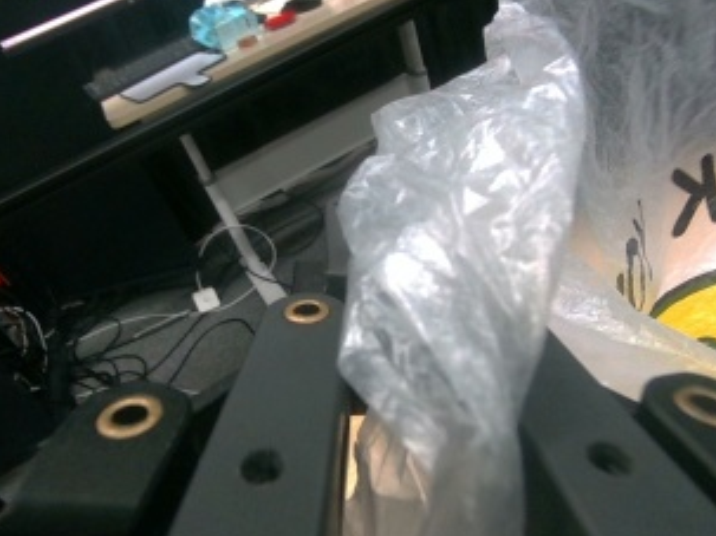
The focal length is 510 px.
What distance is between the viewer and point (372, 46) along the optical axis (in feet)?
5.19

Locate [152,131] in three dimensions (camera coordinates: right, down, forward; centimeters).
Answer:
(-33.8, -22.5, 83.1)

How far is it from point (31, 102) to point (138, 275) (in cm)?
58.9

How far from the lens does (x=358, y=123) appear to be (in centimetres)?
165.0

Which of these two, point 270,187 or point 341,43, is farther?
point 270,187

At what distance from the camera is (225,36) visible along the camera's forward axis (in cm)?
106.1

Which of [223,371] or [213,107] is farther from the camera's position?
[223,371]

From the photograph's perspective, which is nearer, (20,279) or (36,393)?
(36,393)

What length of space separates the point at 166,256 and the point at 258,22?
819 millimetres

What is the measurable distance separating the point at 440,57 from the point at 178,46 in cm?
120.4

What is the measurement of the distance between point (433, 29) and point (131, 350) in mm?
1600

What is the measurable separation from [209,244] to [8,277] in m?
0.64

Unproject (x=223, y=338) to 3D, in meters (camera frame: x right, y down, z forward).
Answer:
(-0.407, 0.214, 1.539)

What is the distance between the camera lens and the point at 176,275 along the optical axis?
5.499ft

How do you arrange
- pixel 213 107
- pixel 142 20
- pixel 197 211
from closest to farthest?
pixel 213 107 → pixel 142 20 → pixel 197 211

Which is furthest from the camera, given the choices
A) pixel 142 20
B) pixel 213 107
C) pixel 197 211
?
pixel 197 211

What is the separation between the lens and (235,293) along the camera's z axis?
1672mm

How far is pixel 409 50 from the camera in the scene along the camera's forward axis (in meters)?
1.56

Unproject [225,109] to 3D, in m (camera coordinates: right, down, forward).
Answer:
(-0.228, -0.272, 0.874)

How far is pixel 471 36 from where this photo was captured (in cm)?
208.7

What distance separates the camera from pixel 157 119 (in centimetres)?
85.7

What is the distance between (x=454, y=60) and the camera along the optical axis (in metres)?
2.09

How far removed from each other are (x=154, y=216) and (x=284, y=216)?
514 mm
